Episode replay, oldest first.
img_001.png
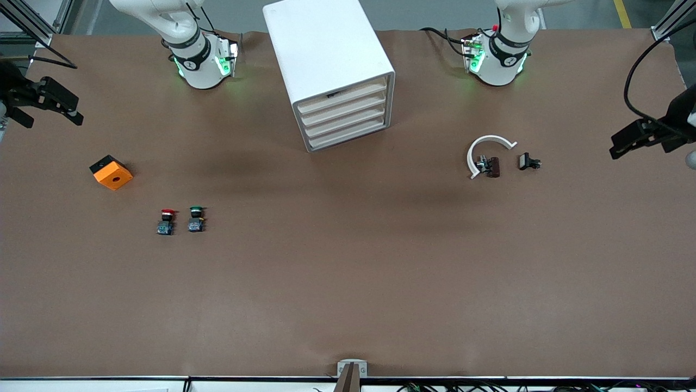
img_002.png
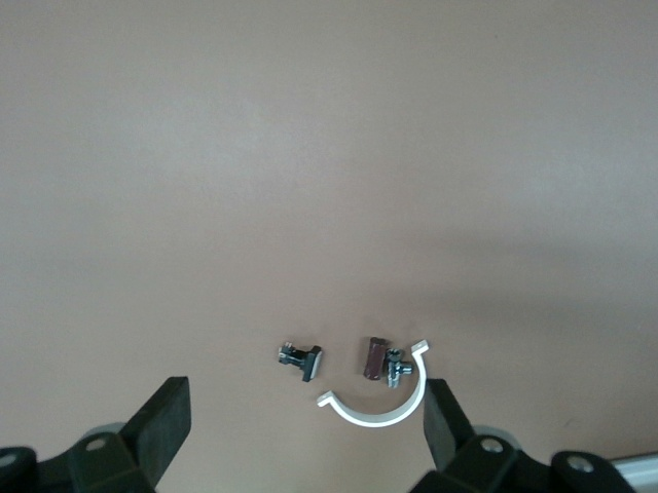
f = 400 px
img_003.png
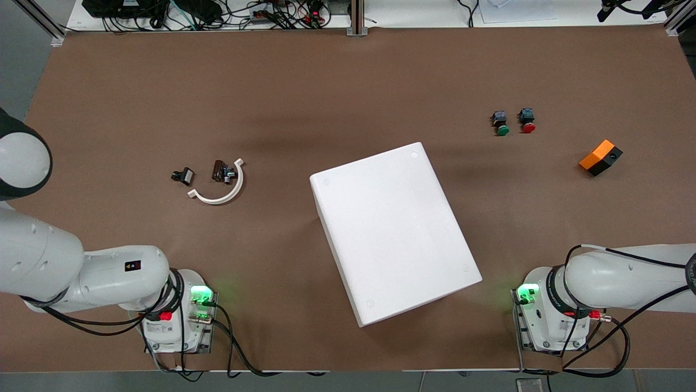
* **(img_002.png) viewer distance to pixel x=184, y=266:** 25.1 in
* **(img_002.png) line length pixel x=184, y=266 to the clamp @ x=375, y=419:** 15.7 in
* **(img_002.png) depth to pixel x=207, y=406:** 26.5 in
